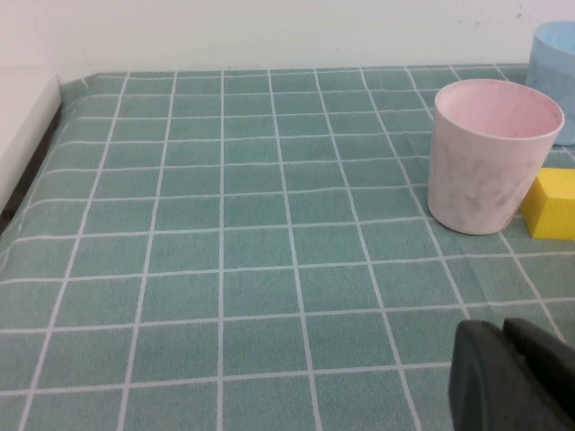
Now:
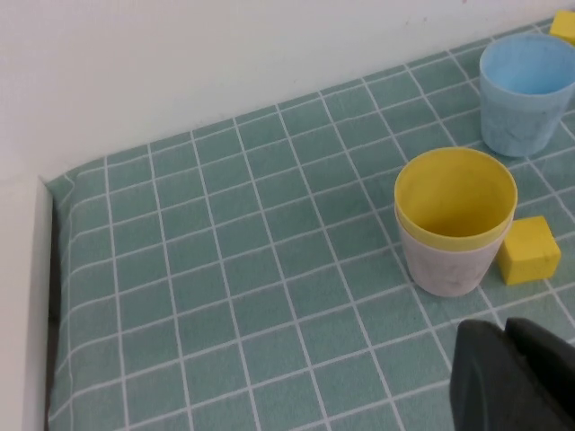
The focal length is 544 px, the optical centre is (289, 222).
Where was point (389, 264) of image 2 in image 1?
[404, 199]
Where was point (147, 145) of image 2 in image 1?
[175, 72]
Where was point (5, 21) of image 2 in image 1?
out of view
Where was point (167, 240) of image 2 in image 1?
[170, 140]
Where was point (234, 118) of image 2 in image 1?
[268, 70]
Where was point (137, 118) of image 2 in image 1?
[172, 39]
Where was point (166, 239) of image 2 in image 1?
[169, 139]
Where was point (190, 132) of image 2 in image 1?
[221, 71]
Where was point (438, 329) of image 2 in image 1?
[450, 260]
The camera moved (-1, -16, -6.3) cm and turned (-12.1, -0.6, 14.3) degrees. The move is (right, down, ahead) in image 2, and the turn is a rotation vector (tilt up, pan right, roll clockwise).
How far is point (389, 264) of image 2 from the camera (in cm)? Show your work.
Same point in image 1: (404, 199)
Lens distortion: small
Corrected for the turn = (404, 199) rotated by (12.1, 0.6, -14.3) degrees = (390, 52)
Disparity in y = 52 - 264 = -212 px
Pixels from centre = 52 - 222 = -170 px
Depth = (focal length × move down - pixels from centre × move ahead) / disparity = (544 × (-16) - (-170) × (-6.3)) / (-212) = (-8704 - 1071) / (-212) = -9775 / (-212) = 46.1 cm
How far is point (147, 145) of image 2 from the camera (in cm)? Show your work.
Same point in image 1: (175, 72)
Lens distortion: small
Corrected for the turn = (175, 72) rotated by (12.1, 0.6, -14.3) degrees = (121, -23)
Disparity in y = -23 - 145 = -168 px
Pixels from centre = -23 - 222 = -245 px
Depth = (focal length × move down - pixels from centre × move ahead) / disparity = (544 × (-16) - (-245) × (-6.3)) / (-168) = (-8704 - 1543.5) / (-168) = -10247.5 / (-168) = 61.0 cm
